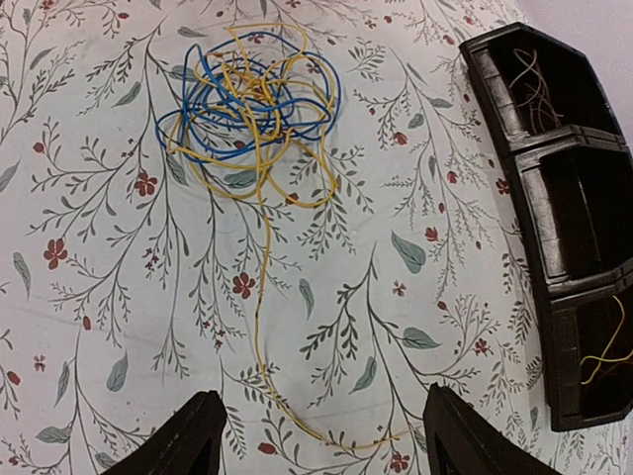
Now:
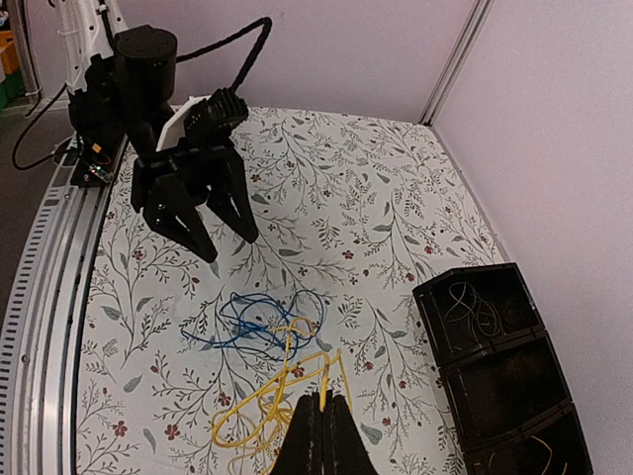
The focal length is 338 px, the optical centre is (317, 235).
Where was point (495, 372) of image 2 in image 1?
[561, 191]
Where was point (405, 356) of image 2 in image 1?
[452, 136]
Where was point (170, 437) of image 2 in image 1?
[52, 264]
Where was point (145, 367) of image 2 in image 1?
[27, 147]
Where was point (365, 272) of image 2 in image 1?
[387, 18]
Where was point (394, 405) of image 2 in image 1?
[442, 207]
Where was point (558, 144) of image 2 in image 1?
out of view
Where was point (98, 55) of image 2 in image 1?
out of view
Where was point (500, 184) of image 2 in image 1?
out of view
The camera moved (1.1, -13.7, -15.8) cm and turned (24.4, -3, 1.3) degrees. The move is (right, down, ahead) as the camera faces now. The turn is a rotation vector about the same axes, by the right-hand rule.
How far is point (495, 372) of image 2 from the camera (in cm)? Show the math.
Match in image 1: (561, 191)
Lens distortion: too large to triangulate
Depth ≈ 43.6 cm
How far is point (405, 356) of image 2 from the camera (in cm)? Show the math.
Match in image 1: (452, 136)
Lens distortion: too large to triangulate
Depth ≈ 43.1 cm
